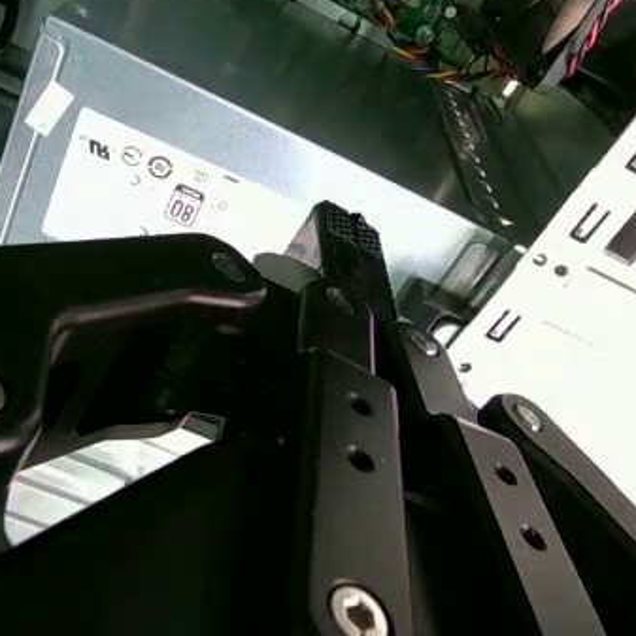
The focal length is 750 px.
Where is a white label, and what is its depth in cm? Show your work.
Pixel: (53, 100)
Endpoints: (34, 131), (63, 88)
Size in pixels = sqrt((63 - 34)^2 + (131 - 88)^2) = 52 px
Actual size: about 1.5 cm
Distance from the camera = focal length * actual size / size in pixels = 750 * 1.5 / 52 = 21.6 cm
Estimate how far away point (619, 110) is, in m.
0.18
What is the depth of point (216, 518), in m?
0.08
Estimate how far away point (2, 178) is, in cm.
21.2
